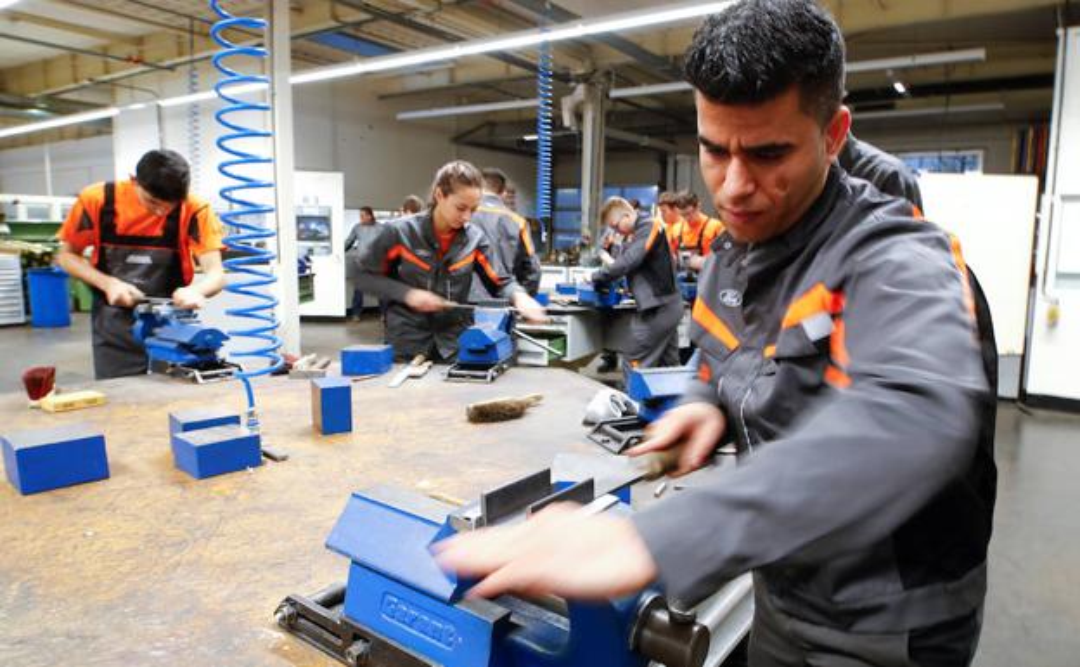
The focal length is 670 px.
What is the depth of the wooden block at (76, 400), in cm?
181.0
